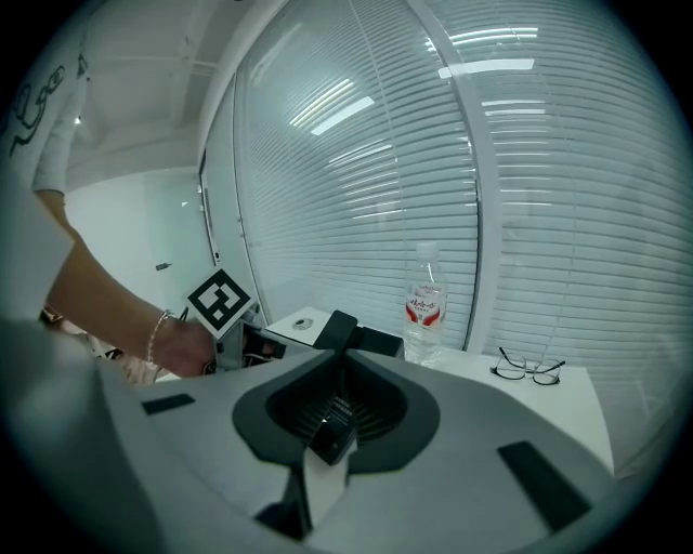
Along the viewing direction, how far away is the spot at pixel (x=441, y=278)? ~21.3 cm
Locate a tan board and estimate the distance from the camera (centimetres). There isn't a tan board in this view.
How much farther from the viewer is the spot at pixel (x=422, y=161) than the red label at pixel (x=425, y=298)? ~5.6 cm
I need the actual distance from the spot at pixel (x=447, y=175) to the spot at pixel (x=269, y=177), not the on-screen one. ~64.4 cm
